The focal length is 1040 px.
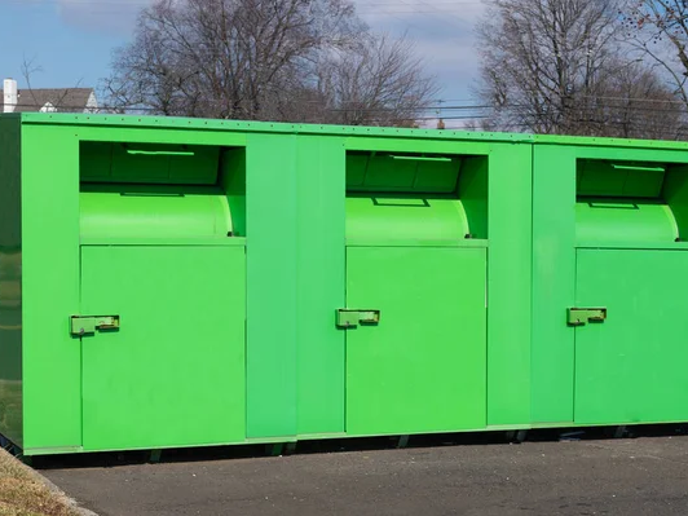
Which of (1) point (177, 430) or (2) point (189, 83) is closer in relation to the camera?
(1) point (177, 430)

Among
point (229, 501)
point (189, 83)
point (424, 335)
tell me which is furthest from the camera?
point (189, 83)

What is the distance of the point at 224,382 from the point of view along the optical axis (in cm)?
657

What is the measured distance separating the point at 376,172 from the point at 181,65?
92.7 feet

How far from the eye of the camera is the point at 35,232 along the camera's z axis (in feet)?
20.0

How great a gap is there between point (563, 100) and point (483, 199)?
1051 inches

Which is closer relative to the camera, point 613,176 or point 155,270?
point 155,270

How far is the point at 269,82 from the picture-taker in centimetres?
3416

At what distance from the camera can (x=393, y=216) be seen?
7.22m

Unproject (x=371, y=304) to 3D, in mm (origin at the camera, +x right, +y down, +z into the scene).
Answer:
(185, 310, 6893)

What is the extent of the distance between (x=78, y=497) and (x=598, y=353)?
12.3ft

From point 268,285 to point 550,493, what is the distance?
2.16 meters

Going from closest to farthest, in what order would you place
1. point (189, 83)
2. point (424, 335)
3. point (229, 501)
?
point (229, 501)
point (424, 335)
point (189, 83)

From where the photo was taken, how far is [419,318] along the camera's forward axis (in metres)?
7.01

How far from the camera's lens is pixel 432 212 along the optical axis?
24.1 feet

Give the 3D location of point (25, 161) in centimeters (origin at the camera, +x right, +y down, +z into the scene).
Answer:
(-186, -57, 608)

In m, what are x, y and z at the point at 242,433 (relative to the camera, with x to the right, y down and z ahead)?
(-0.65, 1.12, 6.63)

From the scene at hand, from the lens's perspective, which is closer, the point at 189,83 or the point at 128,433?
the point at 128,433

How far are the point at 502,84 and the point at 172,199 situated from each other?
30001 millimetres

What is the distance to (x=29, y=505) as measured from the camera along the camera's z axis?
16.8 feet

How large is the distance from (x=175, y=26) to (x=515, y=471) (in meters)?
30.8

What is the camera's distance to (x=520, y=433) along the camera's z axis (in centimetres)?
744

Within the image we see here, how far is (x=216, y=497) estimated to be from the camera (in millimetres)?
5839
